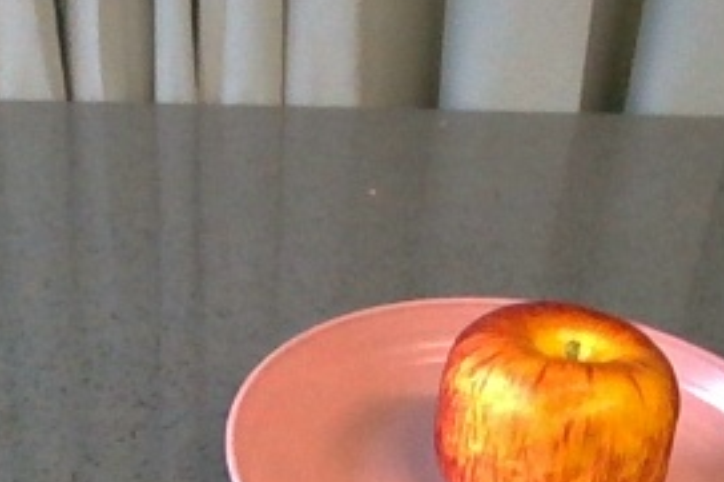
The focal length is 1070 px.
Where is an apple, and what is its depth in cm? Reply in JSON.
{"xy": [560, 424], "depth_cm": 28.9}
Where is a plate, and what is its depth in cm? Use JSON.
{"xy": [328, 459], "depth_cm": 36.0}
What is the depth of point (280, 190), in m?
0.595
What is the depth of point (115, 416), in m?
0.395
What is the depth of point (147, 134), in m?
0.671
